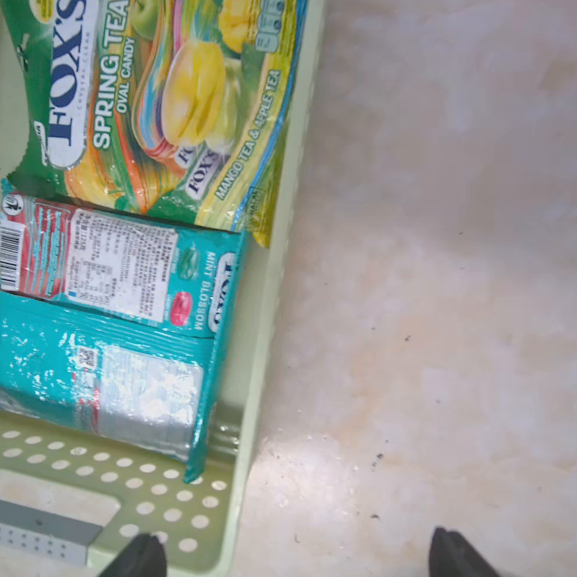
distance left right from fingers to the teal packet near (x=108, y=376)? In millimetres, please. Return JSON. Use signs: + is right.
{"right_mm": -111}
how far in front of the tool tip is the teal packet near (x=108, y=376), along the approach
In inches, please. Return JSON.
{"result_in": 4.9}
